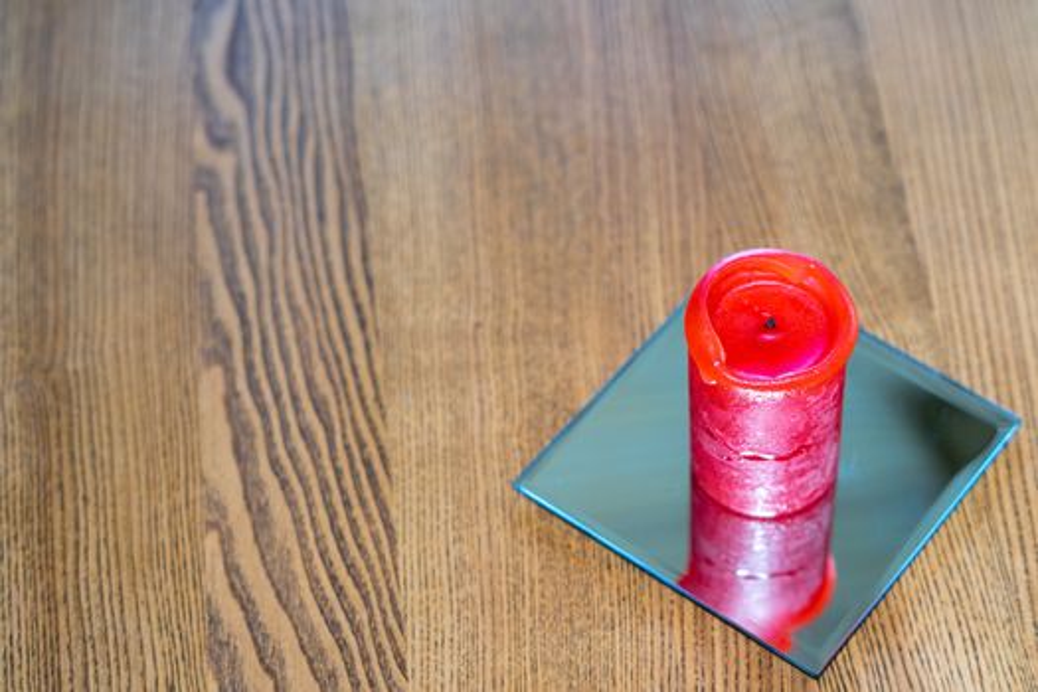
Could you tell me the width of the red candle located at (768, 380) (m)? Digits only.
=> 0.059
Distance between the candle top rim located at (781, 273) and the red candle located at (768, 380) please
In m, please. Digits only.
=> 0.046
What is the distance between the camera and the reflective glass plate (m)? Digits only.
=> 0.968
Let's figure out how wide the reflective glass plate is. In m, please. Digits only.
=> 0.150
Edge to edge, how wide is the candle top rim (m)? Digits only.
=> 0.065
